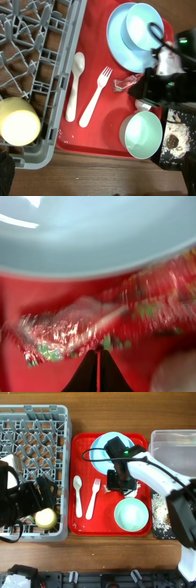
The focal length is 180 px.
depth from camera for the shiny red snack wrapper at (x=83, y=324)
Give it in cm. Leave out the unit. 9.3
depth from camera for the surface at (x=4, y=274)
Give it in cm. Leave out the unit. 9.4
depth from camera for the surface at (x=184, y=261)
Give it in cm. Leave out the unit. 7.8
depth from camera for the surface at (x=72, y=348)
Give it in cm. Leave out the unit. 9.6
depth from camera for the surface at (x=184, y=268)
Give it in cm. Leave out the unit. 7.9
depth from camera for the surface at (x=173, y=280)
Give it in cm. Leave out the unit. 8.2
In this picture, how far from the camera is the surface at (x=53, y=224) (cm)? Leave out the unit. 7.4
